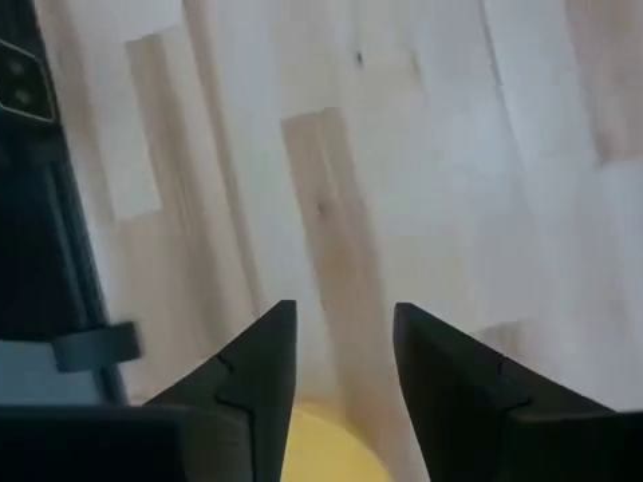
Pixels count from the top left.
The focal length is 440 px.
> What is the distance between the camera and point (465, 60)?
The camera is 265 millimetres from point (465, 60).
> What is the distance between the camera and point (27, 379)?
About 285 millimetres from the camera.
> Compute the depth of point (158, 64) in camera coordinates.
Somewhere near 272 millimetres.
